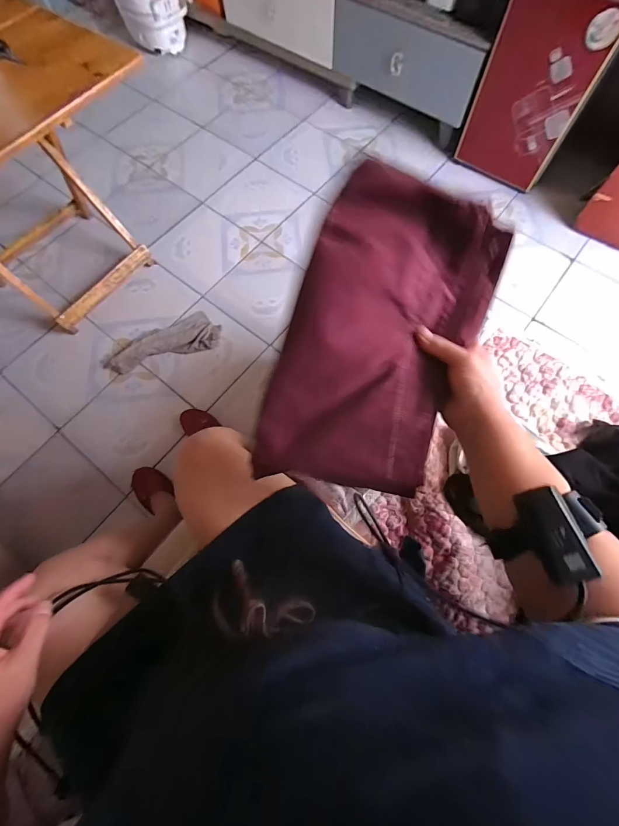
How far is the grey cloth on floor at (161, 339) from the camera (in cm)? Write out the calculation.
Endpoints: (103, 366), (221, 326)
Real size ~ 38.1 cm
Apparent size = sqrt((221 - 103)**2 + (366 - 326)**2) = 125 px
Focal length ~ 340 px
Depth = focal length * real size / apparent size = 340 * 38.1 / 125 = 103.6 cm
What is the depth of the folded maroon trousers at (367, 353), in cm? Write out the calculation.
Endpoints: (435, 186), (329, 483)
Real size ~ 32.8 cm
Apparent size = sqrt((435 - 329)**2 + (483 - 186)**2) = 315 px
Depth = focal length * real size / apparent size = 340 * 32.8 / 315 = 35.4 cm
